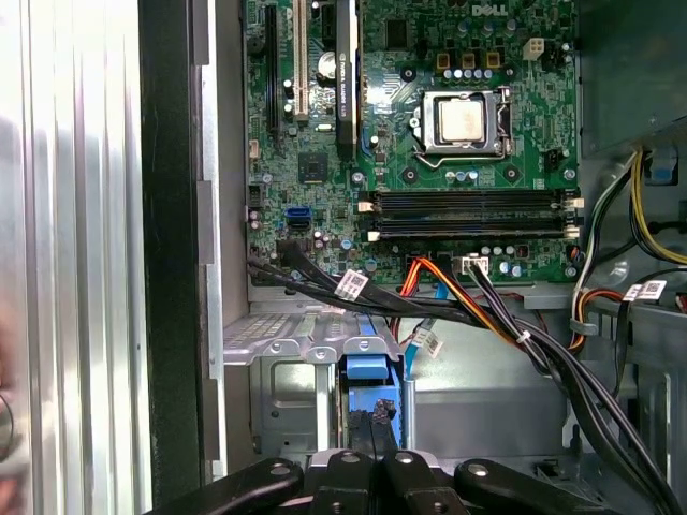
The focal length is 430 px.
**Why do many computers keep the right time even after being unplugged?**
A small battery on the motherboard keeps the clock running while the power is off.

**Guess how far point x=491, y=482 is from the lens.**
About 10.5 cm.

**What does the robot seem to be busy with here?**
It seems to be working on the inside of an opened desktop computer, with its gripper near a blue plastic part.

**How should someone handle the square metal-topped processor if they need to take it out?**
Release the retention lever first, then lift the chip straight up by its edges without touching the contacts underneath.

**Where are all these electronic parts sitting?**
Inside an open metal computer case

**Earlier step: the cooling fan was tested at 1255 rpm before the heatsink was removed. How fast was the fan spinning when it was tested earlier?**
The fan was spinning at 1255 rpm.

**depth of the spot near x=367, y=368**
17.0 cm, roughly.

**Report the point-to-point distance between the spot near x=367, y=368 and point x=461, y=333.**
Estimated: 18.5 cm.

